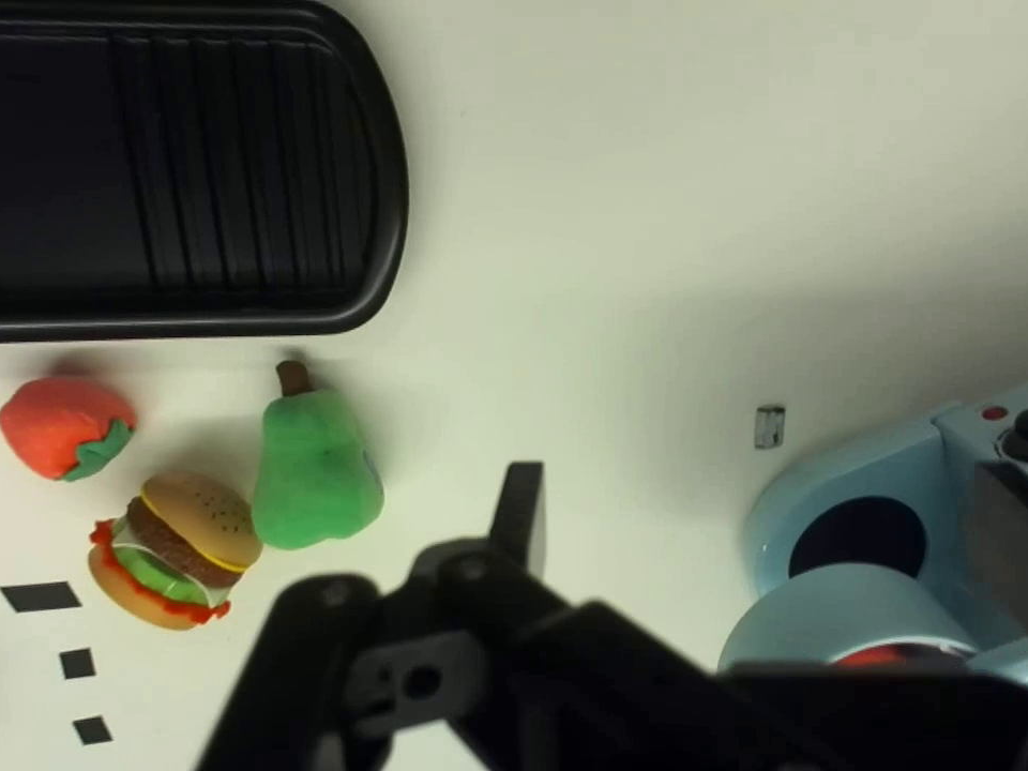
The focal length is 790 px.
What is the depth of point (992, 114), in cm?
43.1
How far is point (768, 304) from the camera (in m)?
0.451
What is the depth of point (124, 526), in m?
0.385
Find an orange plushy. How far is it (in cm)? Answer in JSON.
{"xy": [66, 421], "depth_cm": 37.6}
